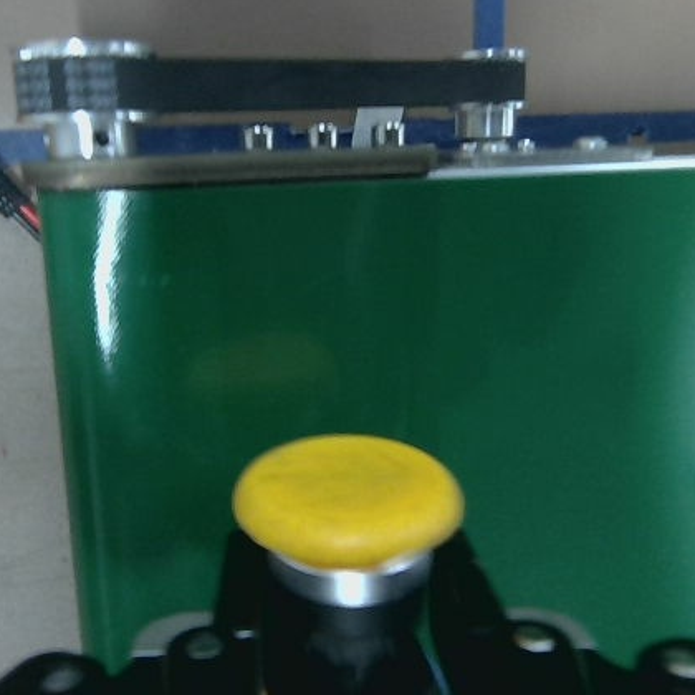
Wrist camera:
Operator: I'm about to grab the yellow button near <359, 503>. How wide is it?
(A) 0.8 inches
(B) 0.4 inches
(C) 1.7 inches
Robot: (C) 1.7 inches
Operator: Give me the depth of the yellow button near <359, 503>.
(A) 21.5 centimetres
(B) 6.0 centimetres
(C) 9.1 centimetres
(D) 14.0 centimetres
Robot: (D) 14.0 centimetres
